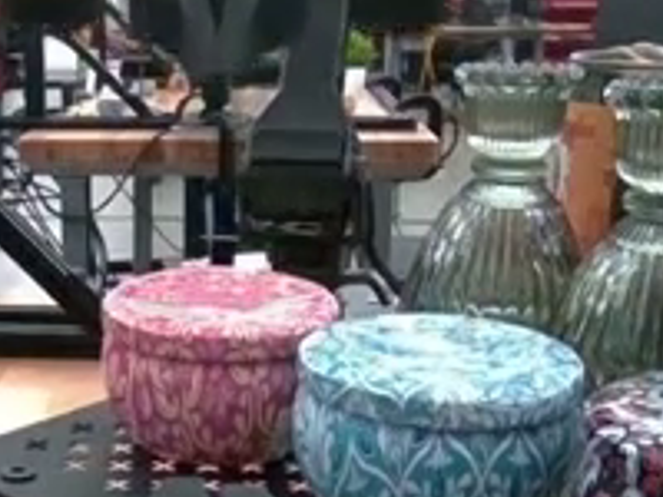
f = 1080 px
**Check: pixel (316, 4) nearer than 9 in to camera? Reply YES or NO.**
NO.

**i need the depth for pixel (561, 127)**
~14.0 in.

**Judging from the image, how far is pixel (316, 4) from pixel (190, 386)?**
~9.7 in.

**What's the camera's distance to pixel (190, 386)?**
~10.1 in.

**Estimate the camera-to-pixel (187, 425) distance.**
~10.2 in.

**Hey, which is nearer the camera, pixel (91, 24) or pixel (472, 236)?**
Pixel (472, 236).

